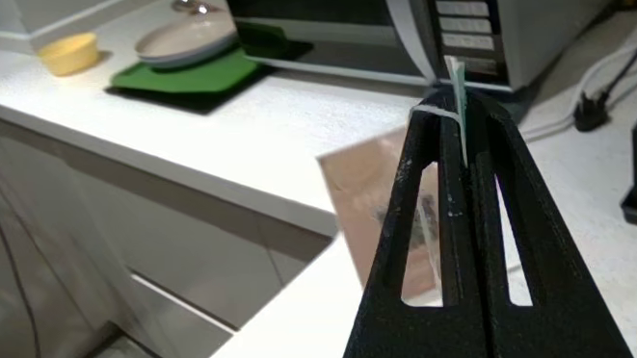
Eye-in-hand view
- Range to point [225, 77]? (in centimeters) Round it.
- 97 cm
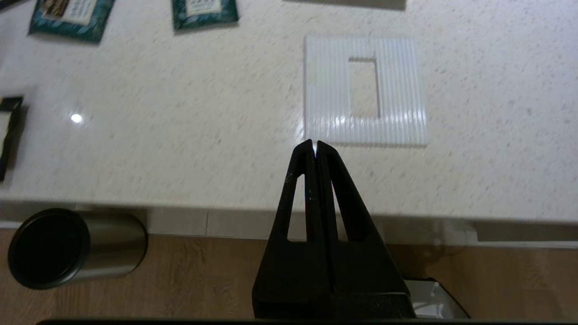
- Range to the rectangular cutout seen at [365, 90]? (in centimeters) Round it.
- 31 cm
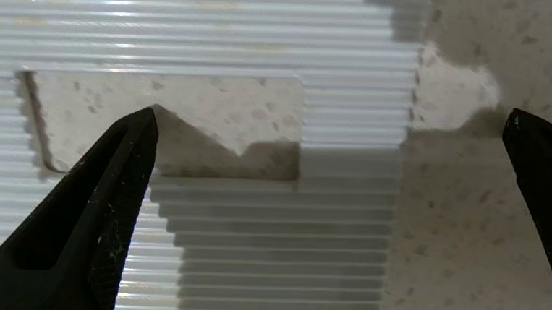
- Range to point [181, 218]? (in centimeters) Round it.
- 14 cm
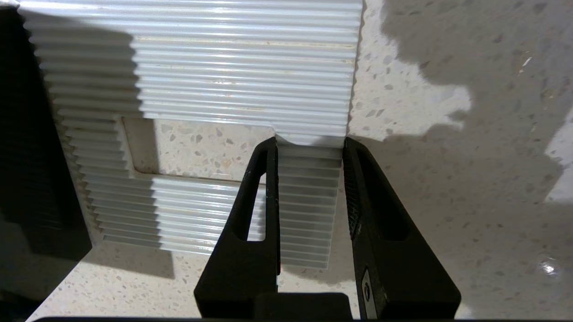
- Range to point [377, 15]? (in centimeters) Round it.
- 10 cm
